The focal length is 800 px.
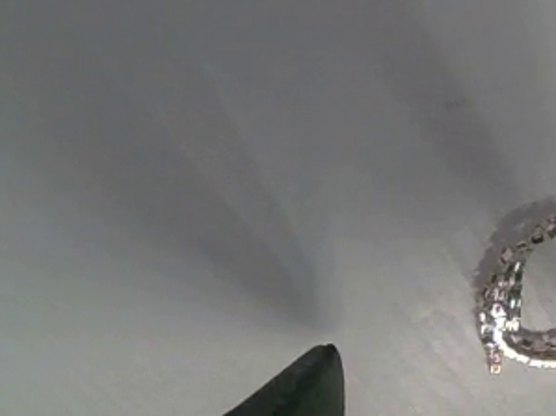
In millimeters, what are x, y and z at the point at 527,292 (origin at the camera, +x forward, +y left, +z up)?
(147, -47, -16)

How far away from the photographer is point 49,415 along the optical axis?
0.583 feet

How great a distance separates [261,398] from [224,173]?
4.5 cm

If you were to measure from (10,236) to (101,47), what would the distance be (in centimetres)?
4.1

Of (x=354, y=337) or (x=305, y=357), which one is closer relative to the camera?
(x=305, y=357)

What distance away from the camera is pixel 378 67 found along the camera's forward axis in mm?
134

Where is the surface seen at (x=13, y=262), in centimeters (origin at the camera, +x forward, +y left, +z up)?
(16.2, 4.7, -1.1)

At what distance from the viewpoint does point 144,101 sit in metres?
0.143

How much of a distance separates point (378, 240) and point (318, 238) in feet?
0.036

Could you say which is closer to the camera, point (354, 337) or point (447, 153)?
point (447, 153)

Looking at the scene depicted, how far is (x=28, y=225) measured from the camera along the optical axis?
15.8 cm

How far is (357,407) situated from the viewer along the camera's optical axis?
0.165 m

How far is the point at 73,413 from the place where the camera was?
177mm

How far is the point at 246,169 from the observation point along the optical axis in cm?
14.6

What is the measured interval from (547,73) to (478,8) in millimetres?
16

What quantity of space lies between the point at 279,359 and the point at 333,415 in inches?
1.05

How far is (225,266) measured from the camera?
155 millimetres

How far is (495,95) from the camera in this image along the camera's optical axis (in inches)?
5.19

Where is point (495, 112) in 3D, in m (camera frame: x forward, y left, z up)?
(0.133, -0.037, 0.017)
